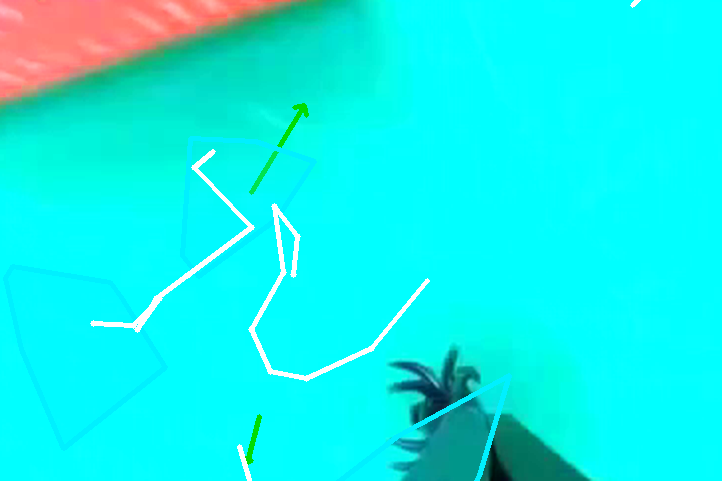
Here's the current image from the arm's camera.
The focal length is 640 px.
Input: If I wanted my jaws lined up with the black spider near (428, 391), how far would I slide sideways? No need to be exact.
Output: Left by 10 mm.
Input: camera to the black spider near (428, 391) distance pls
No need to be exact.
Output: 132 mm.
